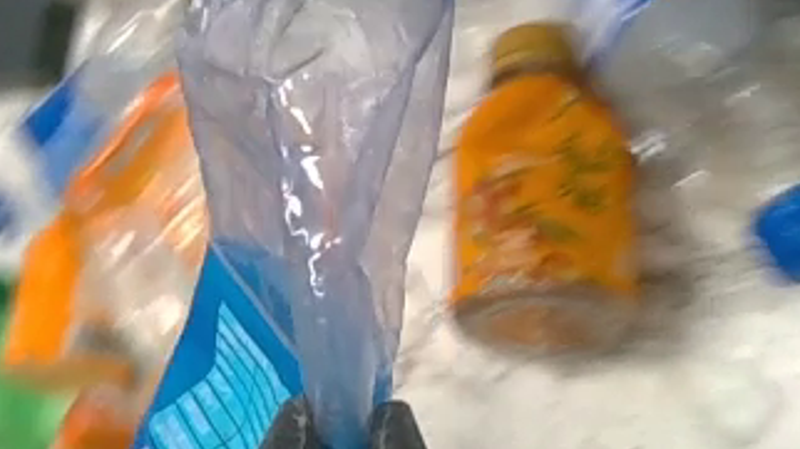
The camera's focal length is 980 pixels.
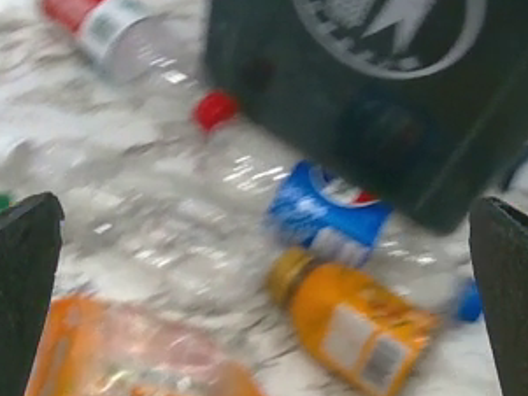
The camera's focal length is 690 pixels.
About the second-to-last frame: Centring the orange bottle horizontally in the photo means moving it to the left.
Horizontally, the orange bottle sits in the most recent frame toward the right.
